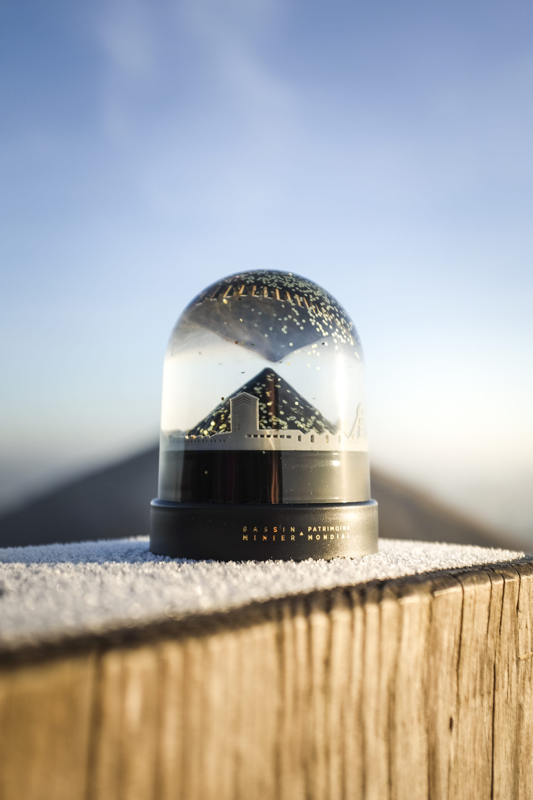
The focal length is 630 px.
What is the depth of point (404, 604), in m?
0.132
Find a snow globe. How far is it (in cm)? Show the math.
Location: (263, 426)
Opposite edges: (263, 558), (265, 270)
Apparent size = √((265 − 263)² + (558 − 270)²) = 288 px
Physical size ≈ 8.5 cm
Distance = focal length × physical size / apparent size = 630 × 8.5 / 288 = 18.6 cm
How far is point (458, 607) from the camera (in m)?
0.143
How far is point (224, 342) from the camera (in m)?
0.193
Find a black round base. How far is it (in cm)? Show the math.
Location: (262, 530)
Opposite edges: (150, 532), (377, 530)
Apparent size = √((377 − 150)² + (532 − 530)²) = 227 px
Physical size ≈ 6.3 cm
Distance = focal length × physical size / apparent size = 630 × 6.3 / 227 = 17.5 cm
